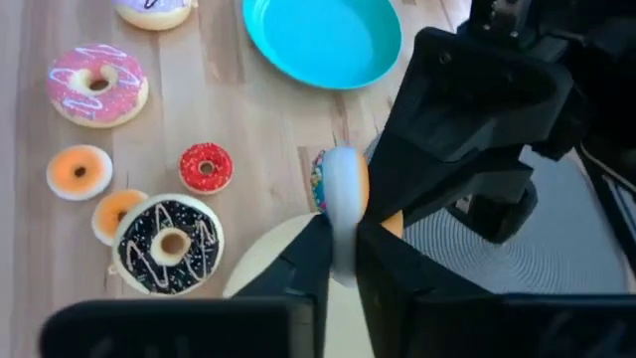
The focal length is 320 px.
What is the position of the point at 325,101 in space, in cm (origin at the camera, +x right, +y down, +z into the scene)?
(1.2, -8.8, 37.8)

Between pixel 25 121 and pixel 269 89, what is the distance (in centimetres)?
22.9

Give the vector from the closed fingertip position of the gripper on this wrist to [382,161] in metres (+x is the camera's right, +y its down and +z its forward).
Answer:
(0.019, -0.026, 0.037)

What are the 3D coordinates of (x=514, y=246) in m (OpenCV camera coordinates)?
(0.234, 0.081, 0.378)

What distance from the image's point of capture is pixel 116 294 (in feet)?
0.88

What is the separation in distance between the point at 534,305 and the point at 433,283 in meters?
0.03

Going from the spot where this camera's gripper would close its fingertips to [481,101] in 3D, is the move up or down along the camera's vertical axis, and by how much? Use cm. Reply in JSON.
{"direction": "up", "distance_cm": 5.0}

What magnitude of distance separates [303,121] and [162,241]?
189mm

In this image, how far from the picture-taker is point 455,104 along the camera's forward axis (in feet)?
0.45

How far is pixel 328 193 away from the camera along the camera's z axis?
10.6 cm

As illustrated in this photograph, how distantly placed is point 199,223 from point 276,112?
15.1 centimetres

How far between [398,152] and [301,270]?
91 mm

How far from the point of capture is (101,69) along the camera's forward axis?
29.7 cm

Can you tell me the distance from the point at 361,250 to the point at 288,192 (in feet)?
0.80

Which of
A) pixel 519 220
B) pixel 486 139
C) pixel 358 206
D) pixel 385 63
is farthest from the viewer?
pixel 385 63

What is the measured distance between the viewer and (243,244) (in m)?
0.31

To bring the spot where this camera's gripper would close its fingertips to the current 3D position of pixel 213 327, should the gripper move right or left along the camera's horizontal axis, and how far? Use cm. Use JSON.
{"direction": "left", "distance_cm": 2.2}

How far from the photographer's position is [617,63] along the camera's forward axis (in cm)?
13.6

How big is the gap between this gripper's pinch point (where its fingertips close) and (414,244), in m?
0.26

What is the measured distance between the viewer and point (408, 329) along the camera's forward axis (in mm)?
64

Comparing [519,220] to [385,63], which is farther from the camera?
[385,63]

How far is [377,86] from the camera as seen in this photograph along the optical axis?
0.40 meters

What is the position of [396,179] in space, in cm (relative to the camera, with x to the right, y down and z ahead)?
(3.5, 0.1, 14.0)

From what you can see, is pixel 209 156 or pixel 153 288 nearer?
pixel 153 288

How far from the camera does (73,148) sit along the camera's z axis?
0.28 m

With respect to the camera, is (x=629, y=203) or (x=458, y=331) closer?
(x=458, y=331)

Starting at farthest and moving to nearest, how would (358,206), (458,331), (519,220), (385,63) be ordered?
1. (385,63)
2. (519,220)
3. (358,206)
4. (458,331)
